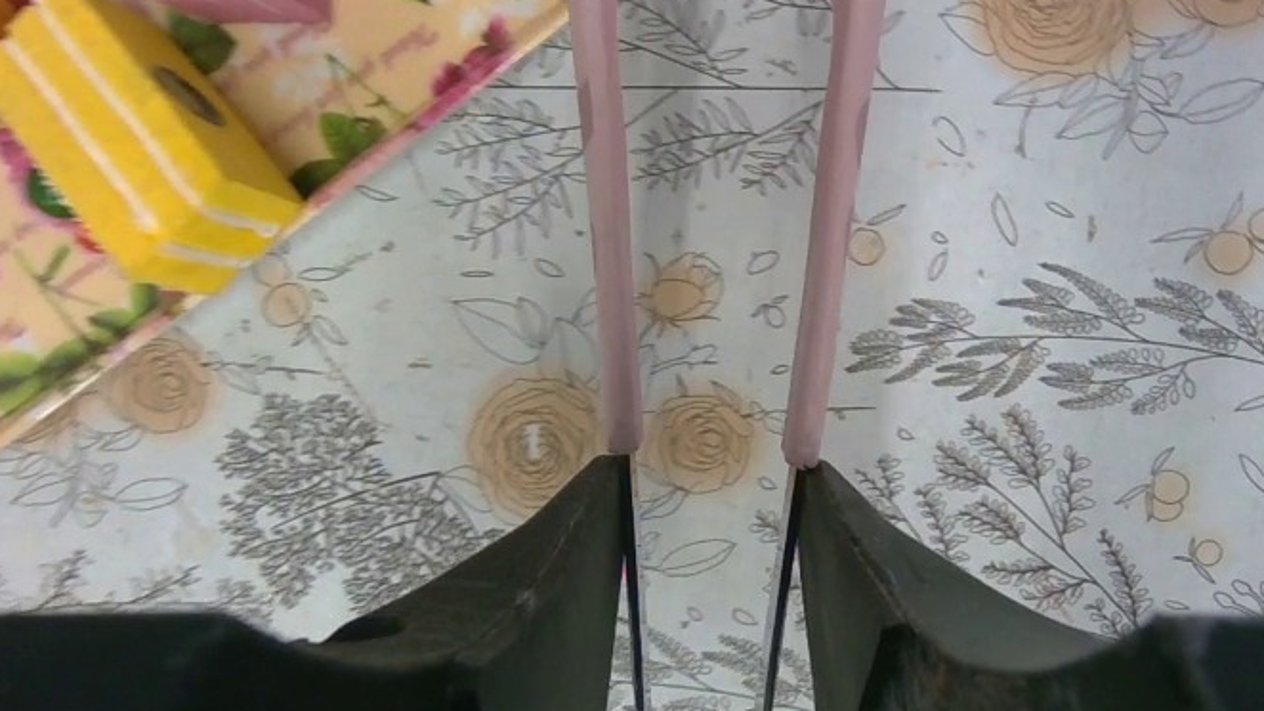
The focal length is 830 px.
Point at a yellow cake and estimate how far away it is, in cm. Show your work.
Location: (165, 176)
Opposite edges: (64, 196), (202, 79)
Size in pixels = √((202 − 64)² + (196 − 79)²) = 181 px
Actual size ≈ 4.0 cm
Distance = focal length × actual size / size in pixels = 830 × 4.0 / 181 = 18.3 cm
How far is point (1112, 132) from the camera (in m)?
0.20
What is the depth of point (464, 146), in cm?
20.9
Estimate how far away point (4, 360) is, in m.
0.22
